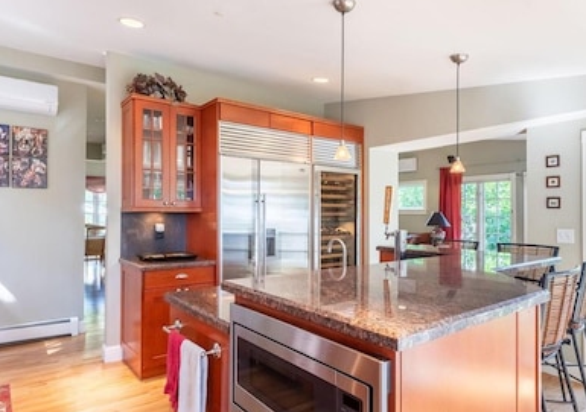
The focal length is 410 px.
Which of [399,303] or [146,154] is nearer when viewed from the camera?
[399,303]

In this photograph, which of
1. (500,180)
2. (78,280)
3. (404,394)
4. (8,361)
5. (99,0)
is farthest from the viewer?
(500,180)

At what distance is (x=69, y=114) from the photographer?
4.17 metres

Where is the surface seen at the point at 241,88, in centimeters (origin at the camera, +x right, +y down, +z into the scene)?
(-56, -122, 436)

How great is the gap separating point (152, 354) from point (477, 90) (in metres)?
3.61

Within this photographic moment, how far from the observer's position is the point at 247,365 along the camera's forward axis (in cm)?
140

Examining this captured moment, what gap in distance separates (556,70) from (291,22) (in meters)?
2.05

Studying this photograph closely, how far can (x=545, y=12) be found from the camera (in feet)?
7.87

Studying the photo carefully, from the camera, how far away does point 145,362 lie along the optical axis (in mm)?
3097

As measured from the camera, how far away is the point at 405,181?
8.13 metres

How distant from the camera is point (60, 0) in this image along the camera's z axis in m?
2.66

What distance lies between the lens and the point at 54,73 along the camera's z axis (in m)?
3.88

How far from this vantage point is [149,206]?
3.50 metres

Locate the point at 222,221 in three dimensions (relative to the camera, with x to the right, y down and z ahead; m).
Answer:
(-0.64, 0.15, 3.61)

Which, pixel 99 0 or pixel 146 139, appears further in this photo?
pixel 146 139

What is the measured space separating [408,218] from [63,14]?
21.8 feet

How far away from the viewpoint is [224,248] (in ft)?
11.8

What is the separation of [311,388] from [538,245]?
317cm

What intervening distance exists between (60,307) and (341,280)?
3.60 meters

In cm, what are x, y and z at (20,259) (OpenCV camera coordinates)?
(-270, 53, 384)

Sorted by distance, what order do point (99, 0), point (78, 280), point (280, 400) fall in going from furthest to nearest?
point (78, 280) > point (99, 0) > point (280, 400)

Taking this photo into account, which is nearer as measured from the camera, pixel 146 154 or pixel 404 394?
pixel 404 394

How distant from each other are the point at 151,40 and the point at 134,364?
8.61ft
